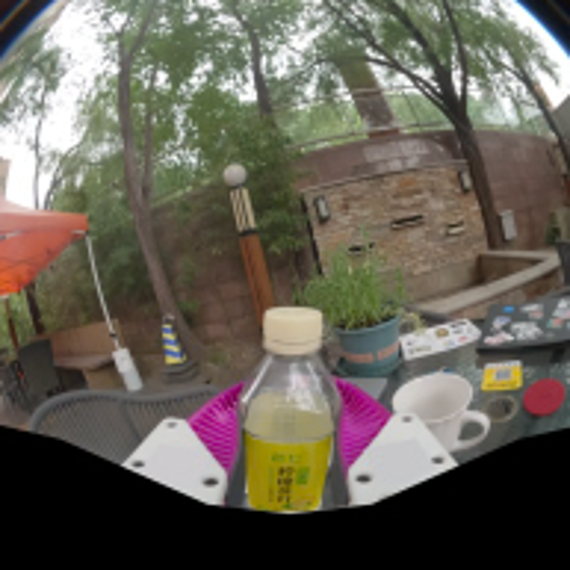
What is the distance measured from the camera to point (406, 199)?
306.0 centimetres

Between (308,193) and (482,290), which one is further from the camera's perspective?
(308,193)

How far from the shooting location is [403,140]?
115.38 inches

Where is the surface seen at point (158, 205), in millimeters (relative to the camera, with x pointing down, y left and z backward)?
(-1029, 1663, -2960)

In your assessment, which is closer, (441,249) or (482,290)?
(482,290)

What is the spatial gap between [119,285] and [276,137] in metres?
2.673

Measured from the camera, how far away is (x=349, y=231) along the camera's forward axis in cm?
321.7

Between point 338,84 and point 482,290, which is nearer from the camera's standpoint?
point 482,290

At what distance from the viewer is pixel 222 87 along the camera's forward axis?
8.487 ft

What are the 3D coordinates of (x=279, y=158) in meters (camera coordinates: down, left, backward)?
(-1.456, 0.074, -2.713)

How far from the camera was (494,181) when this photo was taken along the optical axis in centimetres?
265.0

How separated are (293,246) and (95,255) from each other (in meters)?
2.674

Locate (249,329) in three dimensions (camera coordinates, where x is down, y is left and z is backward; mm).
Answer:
(550, 441, -3156)

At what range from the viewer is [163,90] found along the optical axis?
253.6 cm

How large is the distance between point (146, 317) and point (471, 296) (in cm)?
372.3

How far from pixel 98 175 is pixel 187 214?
1540 mm

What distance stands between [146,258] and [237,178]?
4.600 feet

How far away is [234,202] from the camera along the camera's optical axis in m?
2.436

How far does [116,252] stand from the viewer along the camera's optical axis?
108.45 inches

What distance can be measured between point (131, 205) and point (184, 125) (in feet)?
4.016

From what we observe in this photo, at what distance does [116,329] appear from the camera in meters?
2.545
